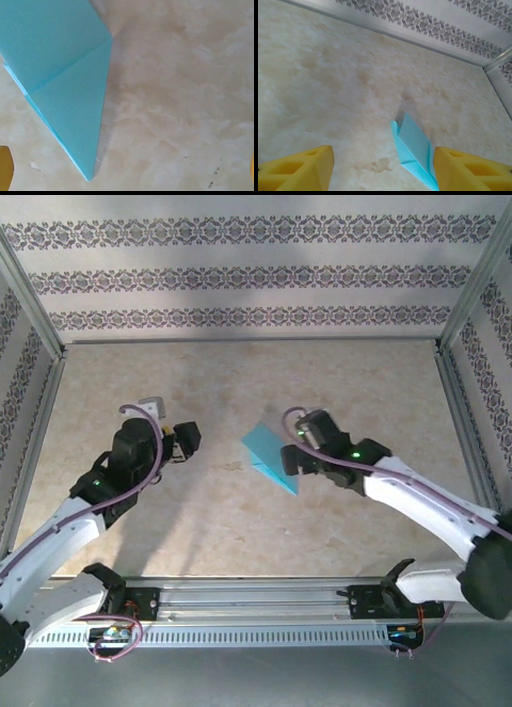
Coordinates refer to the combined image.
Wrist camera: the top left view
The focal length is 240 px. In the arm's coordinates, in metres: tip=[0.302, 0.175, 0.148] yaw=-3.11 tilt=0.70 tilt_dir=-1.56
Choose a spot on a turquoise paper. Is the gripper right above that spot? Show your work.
Turquoise paper: pixel (50, 58)
Spot straight below the gripper: (128, 140)
Gap right in the picture ≈ -0.071 m
Gap up in the picture ≈ 0.072 m
Picture right, in the arm's axes = (cos(yaw), sin(yaw)) = (cos(-3.11), sin(-3.11)) = (-1.000, -0.032)
Picture up, in the arm's axes = (-sin(yaw), cos(yaw)) = (0.032, -1.000)
Move = gap right × picture right + gap up × picture up = -0.071 × (-1.000, -0.032) + 0.072 × (0.032, -1.000) = (0.073, -0.070) m
Target = tip + move = (0.302, 0.175) + (0.073, -0.070) = (0.375, 0.105) m
Distance to move = √(0.073² + (-0.070)²) = 0.101 m
Lined up (within 0.02 m)? 0.101 ≥ 0.02, so no
